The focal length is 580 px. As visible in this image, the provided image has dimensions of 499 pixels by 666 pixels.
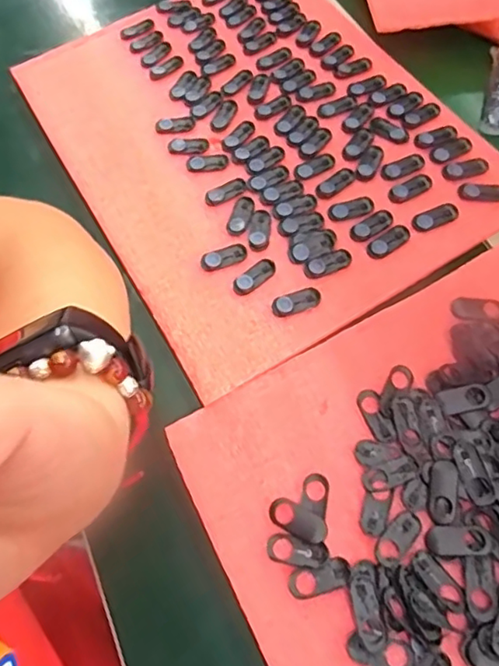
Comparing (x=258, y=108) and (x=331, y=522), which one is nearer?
(x=331, y=522)

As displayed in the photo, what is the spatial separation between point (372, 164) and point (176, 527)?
0.270 metres

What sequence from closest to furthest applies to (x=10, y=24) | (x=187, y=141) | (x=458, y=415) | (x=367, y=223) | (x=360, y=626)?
1. (x=360, y=626)
2. (x=458, y=415)
3. (x=367, y=223)
4. (x=187, y=141)
5. (x=10, y=24)

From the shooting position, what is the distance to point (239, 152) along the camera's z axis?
16.43 inches

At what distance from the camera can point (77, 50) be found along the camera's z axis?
1.581ft

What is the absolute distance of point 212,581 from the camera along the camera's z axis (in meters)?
0.310

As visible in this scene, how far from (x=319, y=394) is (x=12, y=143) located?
0.323 meters

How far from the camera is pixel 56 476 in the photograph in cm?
13.6

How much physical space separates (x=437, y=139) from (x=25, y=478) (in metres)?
0.374

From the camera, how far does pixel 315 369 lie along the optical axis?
0.349m

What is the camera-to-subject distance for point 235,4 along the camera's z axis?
48.7cm

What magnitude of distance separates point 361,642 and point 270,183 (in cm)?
27.9

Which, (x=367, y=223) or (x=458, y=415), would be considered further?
(x=367, y=223)

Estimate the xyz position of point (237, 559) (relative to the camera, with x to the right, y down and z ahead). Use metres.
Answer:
(-0.006, 0.115, 0.310)

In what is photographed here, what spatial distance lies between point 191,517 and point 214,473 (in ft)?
0.083

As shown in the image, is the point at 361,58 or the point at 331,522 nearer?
the point at 331,522

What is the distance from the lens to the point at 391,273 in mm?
370

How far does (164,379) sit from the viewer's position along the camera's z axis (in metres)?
0.364

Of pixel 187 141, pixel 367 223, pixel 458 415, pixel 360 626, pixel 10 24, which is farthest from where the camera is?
pixel 10 24

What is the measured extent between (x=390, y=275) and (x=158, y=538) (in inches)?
8.17

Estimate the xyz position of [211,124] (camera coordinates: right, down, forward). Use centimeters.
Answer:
(-3.0, -16.0, 43.1)

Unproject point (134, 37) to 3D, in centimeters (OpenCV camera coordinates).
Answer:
(-10.0, -25.6, 48.0)

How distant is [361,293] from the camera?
36.5 centimetres
